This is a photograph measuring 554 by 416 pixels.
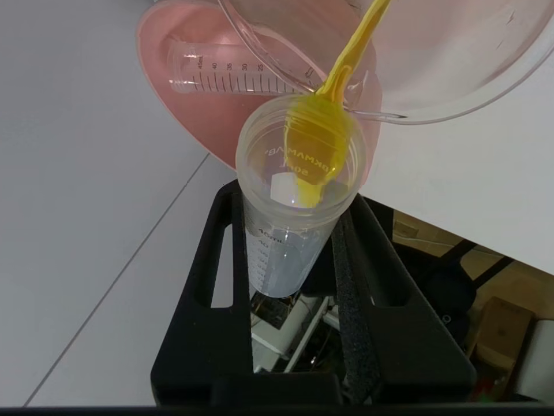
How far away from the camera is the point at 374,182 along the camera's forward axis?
34.4 cm

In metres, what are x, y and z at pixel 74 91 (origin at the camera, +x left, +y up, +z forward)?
(0.146, 0.084, 0.258)

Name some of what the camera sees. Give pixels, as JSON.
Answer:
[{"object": "thin yellow stream", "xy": [353, 52]}, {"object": "clear graduated tube", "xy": [226, 71]}]

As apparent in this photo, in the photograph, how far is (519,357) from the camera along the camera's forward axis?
2279 mm

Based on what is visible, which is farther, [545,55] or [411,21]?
[411,21]

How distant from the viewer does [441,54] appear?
0.203 metres

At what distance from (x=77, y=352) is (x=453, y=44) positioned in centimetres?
42.0

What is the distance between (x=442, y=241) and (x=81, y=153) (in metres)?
1.830

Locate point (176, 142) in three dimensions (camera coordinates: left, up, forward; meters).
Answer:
(0.104, 0.068, 0.382)

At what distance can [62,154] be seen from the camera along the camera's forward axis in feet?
0.891

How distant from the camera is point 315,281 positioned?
1.146 meters

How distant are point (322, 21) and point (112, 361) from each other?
439 millimetres

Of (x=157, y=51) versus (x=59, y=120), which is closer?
(x=157, y=51)

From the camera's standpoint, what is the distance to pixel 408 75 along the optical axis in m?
0.225

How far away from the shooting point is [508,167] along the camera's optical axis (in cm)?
24.6

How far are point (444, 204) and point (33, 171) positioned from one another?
0.320 metres

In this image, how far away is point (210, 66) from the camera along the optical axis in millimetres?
215

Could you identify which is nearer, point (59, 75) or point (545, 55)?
point (545, 55)
